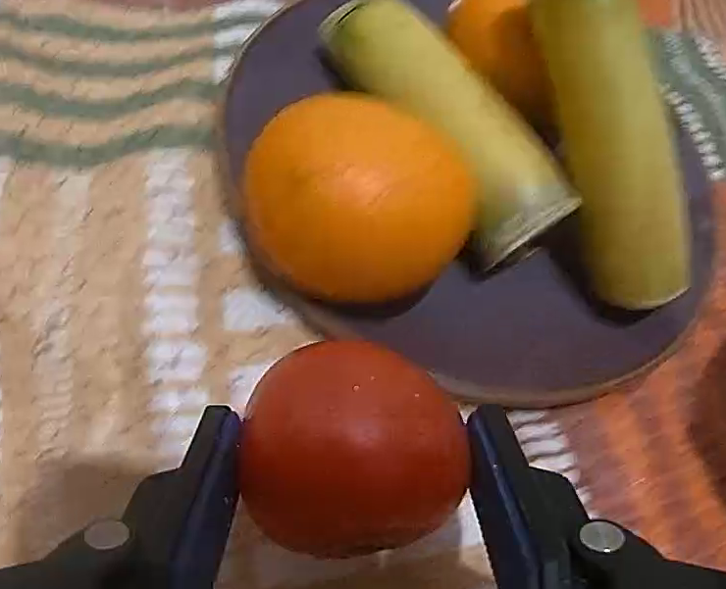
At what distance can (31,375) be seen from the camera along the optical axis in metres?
0.14

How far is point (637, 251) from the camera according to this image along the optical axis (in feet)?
0.56

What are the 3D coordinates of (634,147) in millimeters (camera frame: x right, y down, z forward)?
(81, -43, 164)

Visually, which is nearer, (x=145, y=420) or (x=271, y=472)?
(x=271, y=472)

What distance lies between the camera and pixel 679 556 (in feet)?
0.49

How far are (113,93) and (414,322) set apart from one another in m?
0.14

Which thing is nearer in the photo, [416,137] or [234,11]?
[416,137]

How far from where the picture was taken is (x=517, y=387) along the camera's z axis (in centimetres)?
16.7

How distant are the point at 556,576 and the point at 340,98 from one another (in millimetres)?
129

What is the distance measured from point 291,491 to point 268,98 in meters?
0.14

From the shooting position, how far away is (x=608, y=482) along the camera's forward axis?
0.16 m

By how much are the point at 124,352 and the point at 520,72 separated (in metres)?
0.15

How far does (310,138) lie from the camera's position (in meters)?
0.15

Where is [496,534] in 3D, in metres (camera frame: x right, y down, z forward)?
(0.022, 0.040, 0.093)

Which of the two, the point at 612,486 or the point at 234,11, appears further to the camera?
the point at 234,11

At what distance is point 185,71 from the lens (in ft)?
0.68

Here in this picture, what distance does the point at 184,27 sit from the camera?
230mm

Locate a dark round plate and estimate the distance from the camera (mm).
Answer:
(553, 342), 181 mm

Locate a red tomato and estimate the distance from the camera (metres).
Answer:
(354, 447), 0.100 metres
